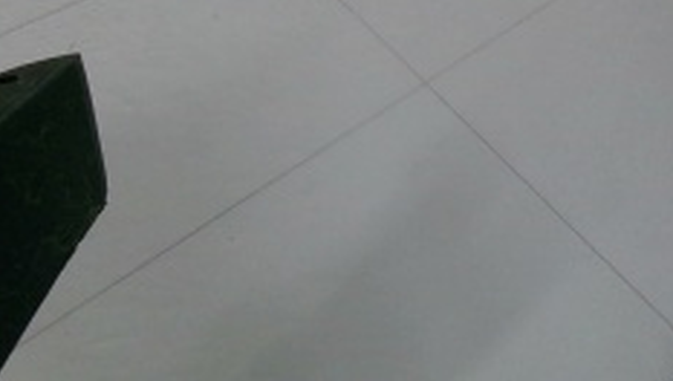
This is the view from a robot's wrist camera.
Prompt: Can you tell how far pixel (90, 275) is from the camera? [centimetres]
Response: 16.5 centimeters.

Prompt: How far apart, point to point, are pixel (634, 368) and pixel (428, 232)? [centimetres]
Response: 6.3 centimeters.

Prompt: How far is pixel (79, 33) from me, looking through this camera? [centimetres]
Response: 20.0 centimeters.

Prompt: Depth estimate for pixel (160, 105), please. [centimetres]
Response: 18.9 centimeters.

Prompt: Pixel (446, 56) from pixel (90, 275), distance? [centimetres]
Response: 12.5 centimeters.

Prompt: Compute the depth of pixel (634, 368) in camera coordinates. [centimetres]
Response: 16.1 centimeters.

